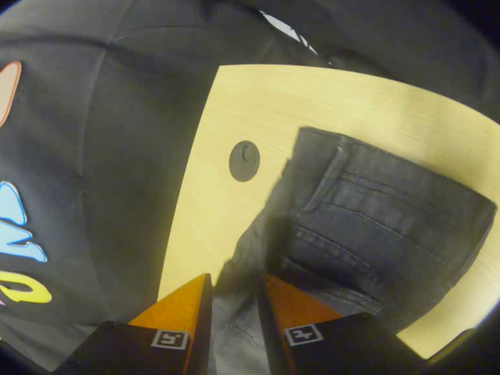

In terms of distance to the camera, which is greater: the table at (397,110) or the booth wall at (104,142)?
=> booth wall
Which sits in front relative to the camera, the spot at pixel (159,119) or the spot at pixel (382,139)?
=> spot at pixel (382,139)
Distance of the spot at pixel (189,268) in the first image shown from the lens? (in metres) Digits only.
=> 0.433
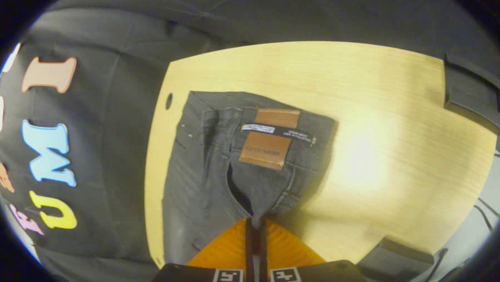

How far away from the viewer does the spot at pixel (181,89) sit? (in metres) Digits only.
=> 0.450
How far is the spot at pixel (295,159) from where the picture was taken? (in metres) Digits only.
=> 0.160
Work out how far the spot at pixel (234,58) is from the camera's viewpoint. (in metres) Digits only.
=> 0.302
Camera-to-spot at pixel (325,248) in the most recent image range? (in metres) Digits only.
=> 0.150
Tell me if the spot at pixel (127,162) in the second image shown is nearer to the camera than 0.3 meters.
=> no
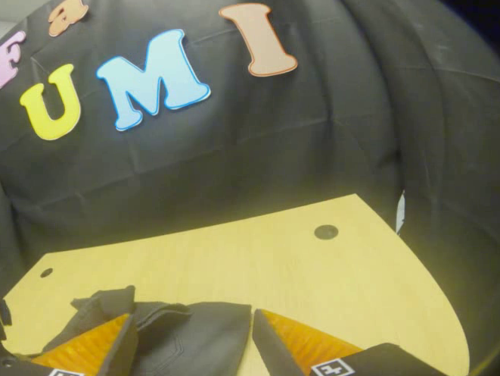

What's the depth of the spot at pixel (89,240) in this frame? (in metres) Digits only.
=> 0.836
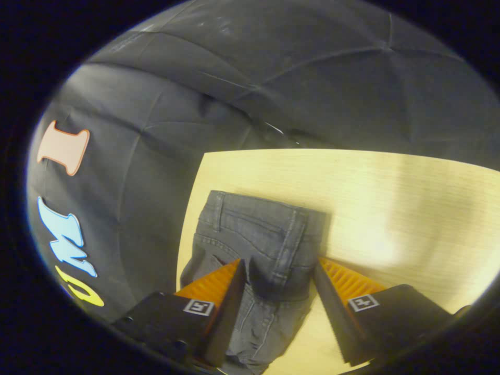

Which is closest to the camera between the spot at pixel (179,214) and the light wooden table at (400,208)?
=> light wooden table at (400,208)
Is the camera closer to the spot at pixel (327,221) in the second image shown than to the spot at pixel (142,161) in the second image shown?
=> yes
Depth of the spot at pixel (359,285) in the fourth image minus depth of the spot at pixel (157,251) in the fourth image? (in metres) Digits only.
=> -0.444
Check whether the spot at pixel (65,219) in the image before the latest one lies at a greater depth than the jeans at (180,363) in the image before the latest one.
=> yes
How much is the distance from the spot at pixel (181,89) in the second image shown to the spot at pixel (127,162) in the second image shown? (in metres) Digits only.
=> 0.515
